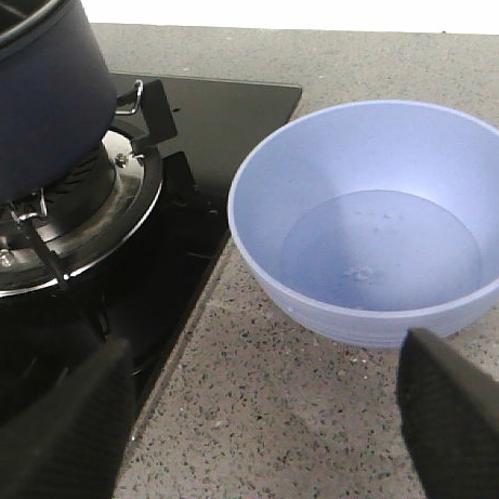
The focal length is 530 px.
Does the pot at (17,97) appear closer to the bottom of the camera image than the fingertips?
No.
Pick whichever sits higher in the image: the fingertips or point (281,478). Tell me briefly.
In the image, the fingertips appear higher than point (281,478).
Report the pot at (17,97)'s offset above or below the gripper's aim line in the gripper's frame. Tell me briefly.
That's 1.5 inches up, gripper frame.
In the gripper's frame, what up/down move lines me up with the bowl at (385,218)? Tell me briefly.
You'd move 1.4 inches down.
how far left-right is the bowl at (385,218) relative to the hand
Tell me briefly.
From here, 2.9 inches to the right.
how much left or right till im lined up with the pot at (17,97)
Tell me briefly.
Should be 4.8 inches to the left.
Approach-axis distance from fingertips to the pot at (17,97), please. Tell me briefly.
The pot at (17,97): 6.8 inches.
